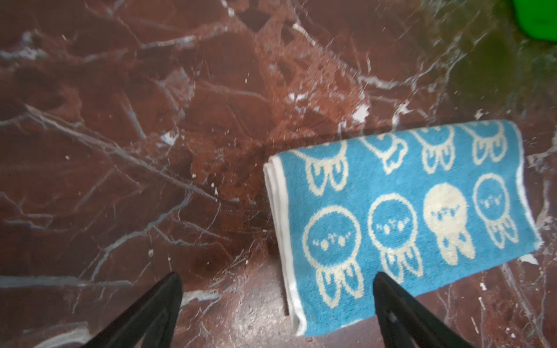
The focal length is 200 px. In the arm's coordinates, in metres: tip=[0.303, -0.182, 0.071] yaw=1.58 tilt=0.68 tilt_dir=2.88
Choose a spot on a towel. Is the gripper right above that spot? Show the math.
Towel: pixel (409, 204)
Where the gripper would land: (258, 257)
Gap right in the picture ≈ 0.133 m
Gap up in the picture ≈ 0.039 m
Picture right, in the arm's axes = (cos(yaw), sin(yaw)) = (cos(1.58), sin(1.58)) = (-0.009, 1.000)
Picture up, in the arm's axes = (-sin(yaw), cos(yaw)) = (-1.000, -0.009)
Move = gap right × picture right + gap up × picture up = 0.133 × (-0.009, 1.000) + 0.039 × (-1.000, -0.009) = (-0.040, 0.133) m
New position = tip + move = (0.303, -0.182) + (-0.040, 0.133) = (0.263, -0.049) m
Length of the move = √((-0.040)² + 0.133²) = 0.139 m
Lined up (within 0.02 m)? 0.139 ≥ 0.02, so no
